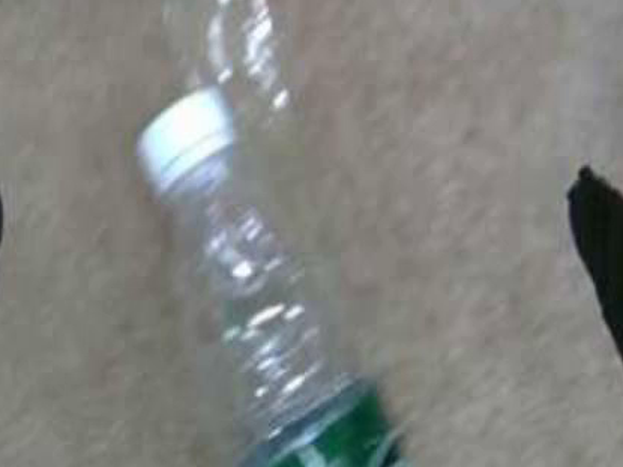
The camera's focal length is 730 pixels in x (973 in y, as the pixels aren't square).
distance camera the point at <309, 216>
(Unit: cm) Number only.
30.6
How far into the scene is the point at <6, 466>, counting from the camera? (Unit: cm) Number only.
24.6
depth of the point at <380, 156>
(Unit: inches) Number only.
12.8
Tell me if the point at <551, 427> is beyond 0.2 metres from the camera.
Yes
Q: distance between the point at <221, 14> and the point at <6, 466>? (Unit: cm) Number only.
15.8
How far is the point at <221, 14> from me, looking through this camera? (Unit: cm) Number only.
30.6
